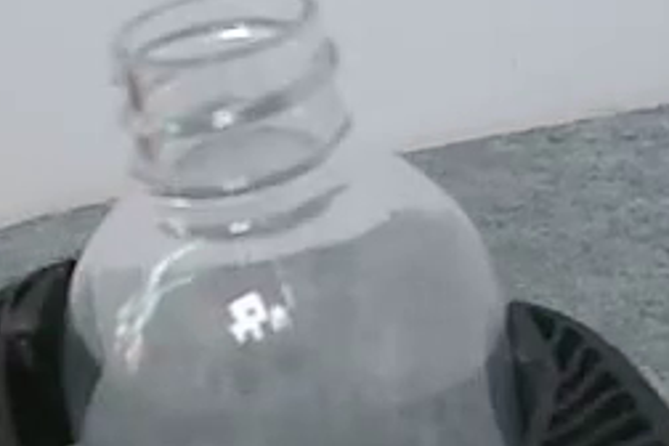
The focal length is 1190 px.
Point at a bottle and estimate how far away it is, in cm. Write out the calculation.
Pixel: (290, 372)
Opposite edges: (70, 346), (503, 346)
Size in pixels = 503 - 70 = 433 px
Physical size ≈ 4.1 cm
Distance from the camera = focal length · physical size / size in pixels = 1190 · 4.1 / 433 = 11.3 cm
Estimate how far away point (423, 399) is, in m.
0.108
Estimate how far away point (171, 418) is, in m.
0.108
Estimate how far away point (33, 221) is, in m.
0.557
